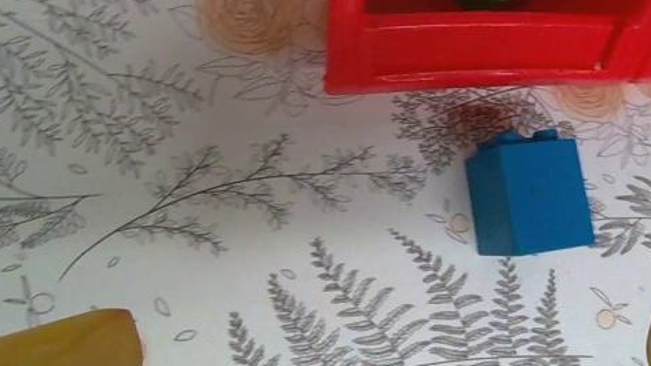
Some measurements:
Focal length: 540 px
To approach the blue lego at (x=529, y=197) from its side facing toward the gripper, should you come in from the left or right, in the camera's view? left
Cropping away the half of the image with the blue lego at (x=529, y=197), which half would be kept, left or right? left
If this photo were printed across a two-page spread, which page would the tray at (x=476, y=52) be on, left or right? right
